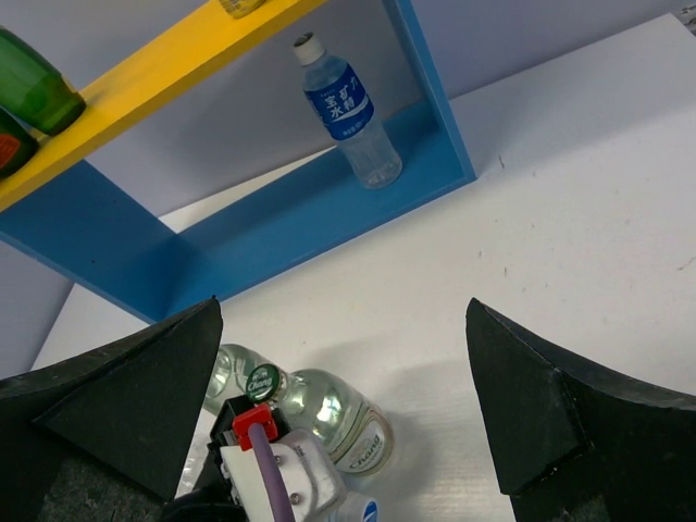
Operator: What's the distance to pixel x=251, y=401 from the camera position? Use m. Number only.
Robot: 0.280
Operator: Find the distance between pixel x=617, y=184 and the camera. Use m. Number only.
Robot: 0.438
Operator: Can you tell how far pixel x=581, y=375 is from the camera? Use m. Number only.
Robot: 0.082
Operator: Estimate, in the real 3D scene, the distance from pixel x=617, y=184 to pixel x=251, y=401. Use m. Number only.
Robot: 0.410
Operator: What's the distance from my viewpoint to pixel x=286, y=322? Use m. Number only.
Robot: 0.541
